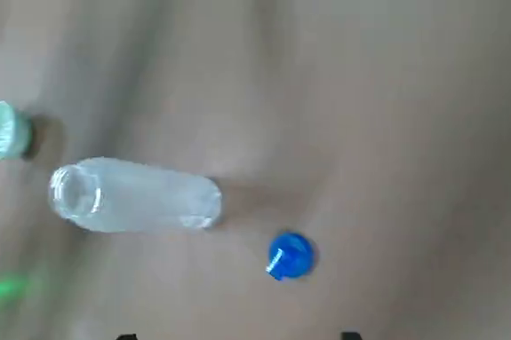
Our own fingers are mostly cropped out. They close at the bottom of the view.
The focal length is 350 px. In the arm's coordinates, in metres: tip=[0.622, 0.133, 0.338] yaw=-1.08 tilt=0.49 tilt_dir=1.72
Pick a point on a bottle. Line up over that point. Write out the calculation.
Bottle: pixel (103, 194)
Spot straight below the gripper: (370, 264)
Gap right in the image: about -0.238 m
Gap up in the image: about 0.087 m
Image right, in the arm's axes = (cos(yaw), sin(yaw)) = (cos(-1.08), sin(-1.08)) = (0.471, -0.882)
Image up, in the arm's axes = (-sin(yaw), cos(yaw)) = (0.882, 0.471)
Move = gap right * image right + gap up * image up = -0.238 * (0.471, -0.882) + 0.087 * (0.882, 0.471) = (-0.035, 0.251) m
New position = tip + move = (0.622, 0.133) + (-0.035, 0.251) = (0.587, 0.384) m
Distance to move = sqrt((-0.035)^2 + 0.251^2) = 0.253 m
Already lined up (within 0.02 m)? 0.253 >= 0.02, so no
